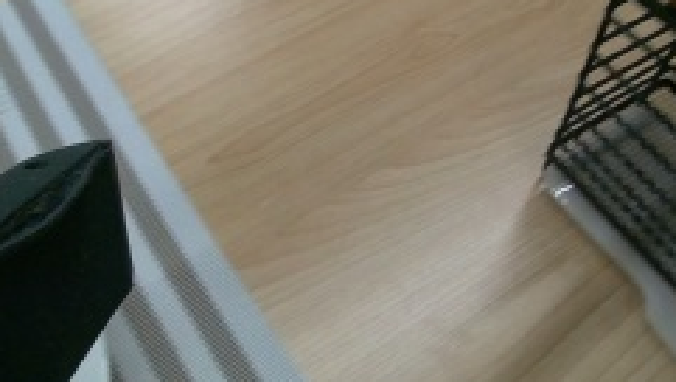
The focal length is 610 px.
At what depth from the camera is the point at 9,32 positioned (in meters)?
0.364

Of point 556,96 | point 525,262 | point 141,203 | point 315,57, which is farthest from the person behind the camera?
point 315,57

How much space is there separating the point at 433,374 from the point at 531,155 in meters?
0.122

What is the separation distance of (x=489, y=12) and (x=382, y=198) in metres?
0.144

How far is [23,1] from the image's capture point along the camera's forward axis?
37.8 centimetres

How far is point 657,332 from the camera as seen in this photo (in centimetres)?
25.1

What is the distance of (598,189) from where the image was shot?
0.271 m

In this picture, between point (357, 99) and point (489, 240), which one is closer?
point (489, 240)

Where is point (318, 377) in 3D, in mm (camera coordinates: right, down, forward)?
(-7, 76, 252)

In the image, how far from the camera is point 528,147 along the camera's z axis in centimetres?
30.4

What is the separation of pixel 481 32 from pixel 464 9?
2.0cm

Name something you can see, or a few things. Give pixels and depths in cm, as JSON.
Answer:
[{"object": "striped mat", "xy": [214, 352], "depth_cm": 25.9}]

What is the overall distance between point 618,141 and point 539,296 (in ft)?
0.279

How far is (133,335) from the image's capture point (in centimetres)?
26.6

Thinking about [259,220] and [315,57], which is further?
[315,57]

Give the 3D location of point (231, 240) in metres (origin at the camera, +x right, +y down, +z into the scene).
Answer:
(-0.048, 0.023, 0.287)

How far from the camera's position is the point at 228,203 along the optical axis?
29.7 cm

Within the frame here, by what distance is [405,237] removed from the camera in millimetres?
282
